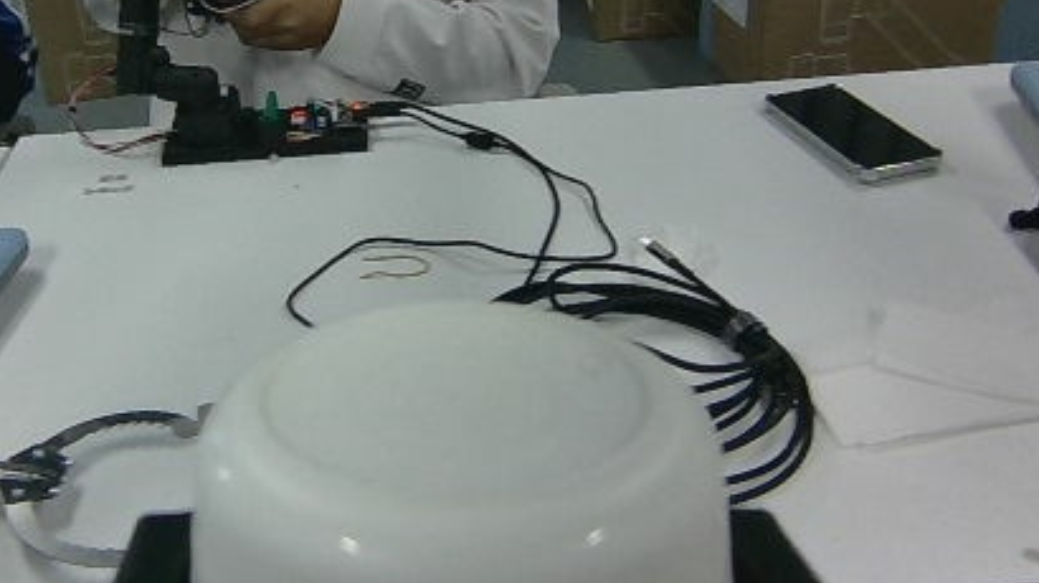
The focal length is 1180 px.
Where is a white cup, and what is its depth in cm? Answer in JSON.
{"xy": [457, 533], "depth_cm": 10.6}
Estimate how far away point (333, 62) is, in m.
1.345
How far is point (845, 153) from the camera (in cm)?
99.4
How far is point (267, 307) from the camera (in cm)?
88.8
